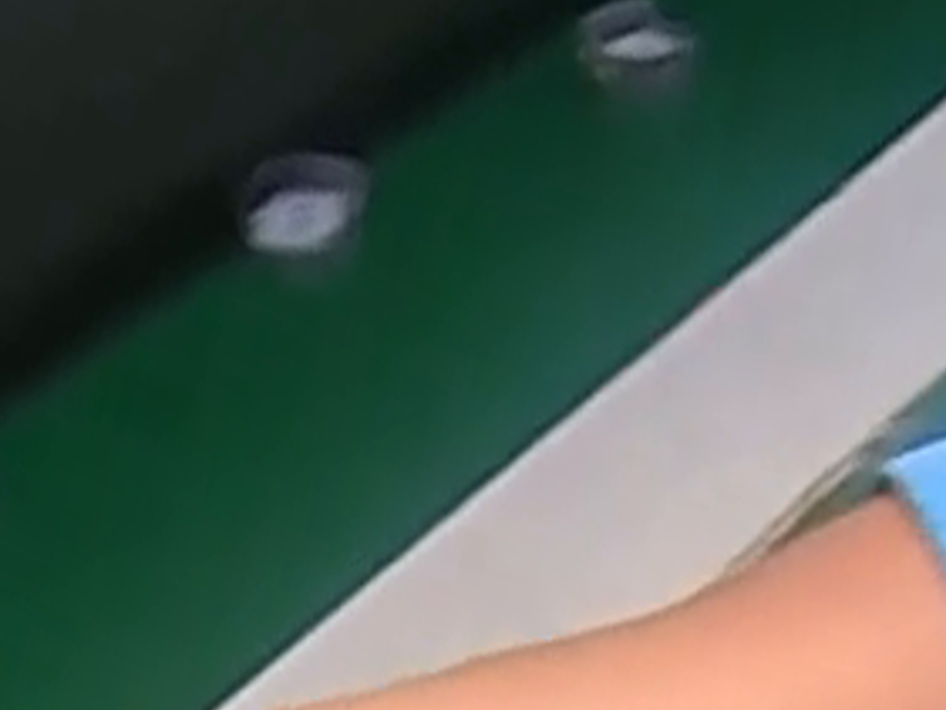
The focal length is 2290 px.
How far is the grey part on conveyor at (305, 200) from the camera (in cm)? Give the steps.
Edges: (241, 205), (366, 205)
True size: about 2.7 cm
Size in pixels = 366 - 241 = 125 px
Depth = focal length * true size / size in pixels = 2290 * 2.7 / 125 = 49.5 cm
